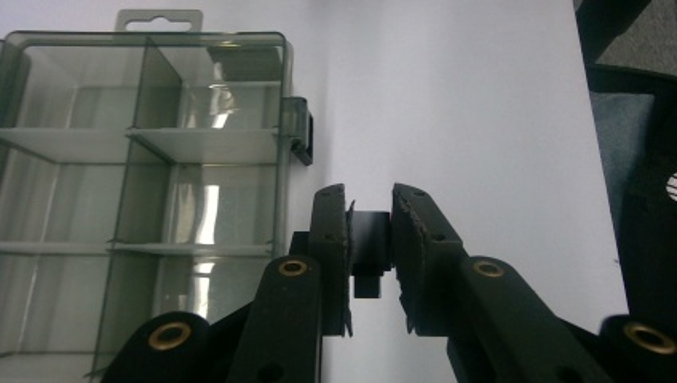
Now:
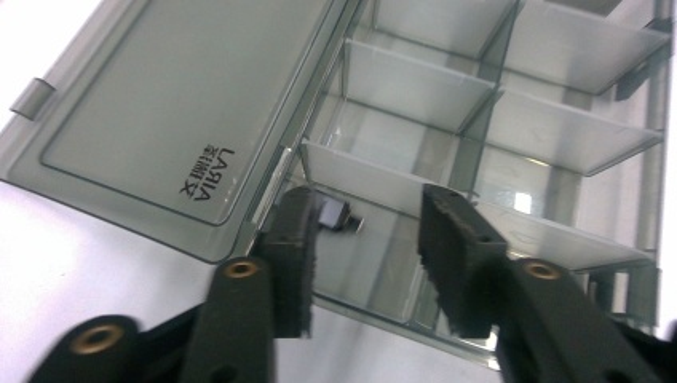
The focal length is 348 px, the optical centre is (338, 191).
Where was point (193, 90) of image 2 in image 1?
out of view
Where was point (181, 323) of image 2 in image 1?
on the gripper
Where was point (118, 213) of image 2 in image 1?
out of view
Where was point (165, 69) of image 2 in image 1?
out of view
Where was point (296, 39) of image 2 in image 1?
out of view
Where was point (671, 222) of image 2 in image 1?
hidden
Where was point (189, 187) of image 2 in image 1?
out of view
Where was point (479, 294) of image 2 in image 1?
on the gripper
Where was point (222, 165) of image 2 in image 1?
out of view
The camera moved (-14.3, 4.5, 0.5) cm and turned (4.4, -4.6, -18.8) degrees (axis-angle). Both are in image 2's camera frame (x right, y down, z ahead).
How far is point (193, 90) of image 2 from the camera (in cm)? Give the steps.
Match in image 1: out of view, so can't triangulate
Estimated depth ≈ 17.8 cm
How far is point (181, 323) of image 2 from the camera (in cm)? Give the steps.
Match in image 1: it moves with the camera, so can't triangulate
Estimated depth ≈ 6.6 cm
